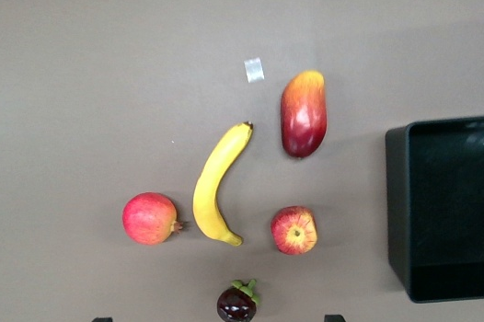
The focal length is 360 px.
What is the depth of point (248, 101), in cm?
53.4
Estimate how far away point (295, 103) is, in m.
0.48
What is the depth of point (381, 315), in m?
0.58
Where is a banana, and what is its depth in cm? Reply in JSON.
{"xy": [234, 142], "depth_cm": 51.0}
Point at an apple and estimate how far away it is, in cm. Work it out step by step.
Location: (293, 226)
Opposite edges: (289, 207), (298, 253)
Size in the image = sqrt((298 - 289)^2 + (253 - 207)^2) = 47 px
Actual size ≈ 6.7 cm
Distance = focal length * actual size / size in the image = 360 * 6.7 / 47 = 51.3 cm
